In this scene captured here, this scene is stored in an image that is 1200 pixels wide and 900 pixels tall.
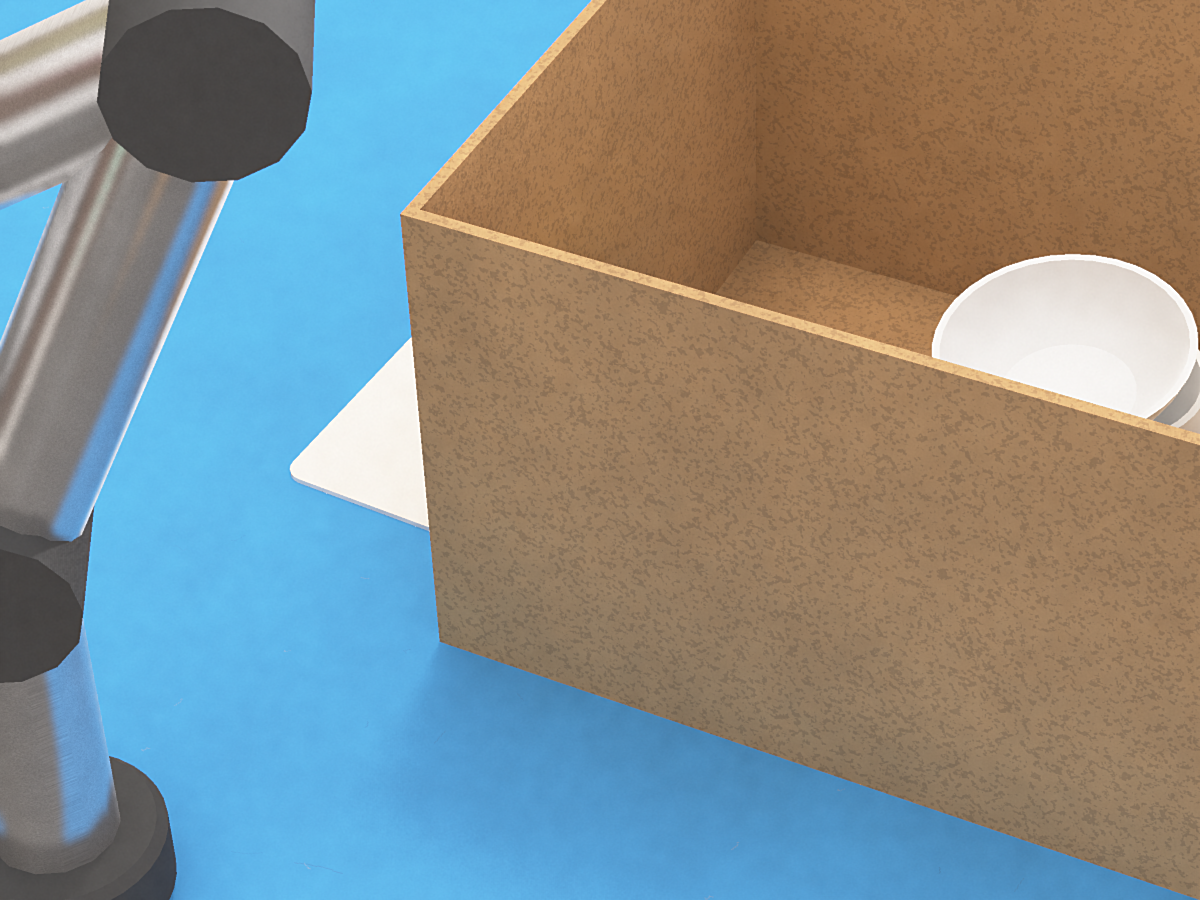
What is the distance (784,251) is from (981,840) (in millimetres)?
372

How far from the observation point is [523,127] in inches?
52.14

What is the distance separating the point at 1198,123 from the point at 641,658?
333 millimetres

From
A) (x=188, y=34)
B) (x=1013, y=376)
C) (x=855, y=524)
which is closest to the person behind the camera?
(x=188, y=34)

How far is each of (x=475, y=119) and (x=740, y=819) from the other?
0.484 m

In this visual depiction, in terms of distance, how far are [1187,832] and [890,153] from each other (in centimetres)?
38.7

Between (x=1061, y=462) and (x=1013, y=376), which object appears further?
(x=1013, y=376)

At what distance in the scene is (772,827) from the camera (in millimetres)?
1321

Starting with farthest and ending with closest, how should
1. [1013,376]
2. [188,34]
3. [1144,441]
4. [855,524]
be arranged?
[1013,376] → [855,524] → [1144,441] → [188,34]

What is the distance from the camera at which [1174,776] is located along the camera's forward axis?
125.1 centimetres

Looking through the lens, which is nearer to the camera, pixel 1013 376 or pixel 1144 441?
pixel 1144 441

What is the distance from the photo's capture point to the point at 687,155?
1487mm

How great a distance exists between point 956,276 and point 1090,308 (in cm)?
20.7

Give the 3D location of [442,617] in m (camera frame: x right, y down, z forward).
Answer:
(-0.064, 0.068, 1.394)

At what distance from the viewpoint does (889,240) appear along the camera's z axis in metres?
1.557

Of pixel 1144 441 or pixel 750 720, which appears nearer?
pixel 1144 441

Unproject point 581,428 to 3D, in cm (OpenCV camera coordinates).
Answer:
(-0.7, -0.8, 128.6)

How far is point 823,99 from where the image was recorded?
5.001 ft

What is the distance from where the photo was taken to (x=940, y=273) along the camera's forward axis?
1555 mm

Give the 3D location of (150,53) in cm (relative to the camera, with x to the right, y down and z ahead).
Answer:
(-13.4, -11.8, 102.0)

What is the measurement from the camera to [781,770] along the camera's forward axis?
1.343m

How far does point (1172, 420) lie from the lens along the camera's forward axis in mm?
1393

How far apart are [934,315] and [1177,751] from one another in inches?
13.99
